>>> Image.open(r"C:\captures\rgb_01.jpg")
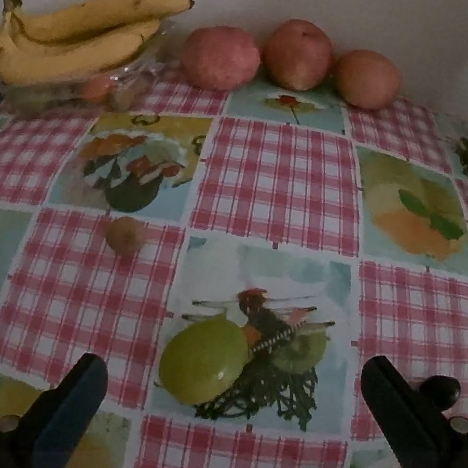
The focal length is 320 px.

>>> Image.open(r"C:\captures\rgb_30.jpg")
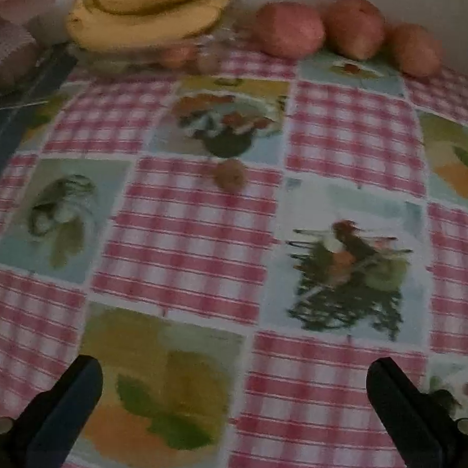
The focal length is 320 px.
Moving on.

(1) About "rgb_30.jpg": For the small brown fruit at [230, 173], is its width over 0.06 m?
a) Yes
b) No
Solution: b) No
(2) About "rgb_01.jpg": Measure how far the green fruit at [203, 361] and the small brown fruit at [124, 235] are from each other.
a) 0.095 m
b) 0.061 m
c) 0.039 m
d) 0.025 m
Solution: a) 0.095 m
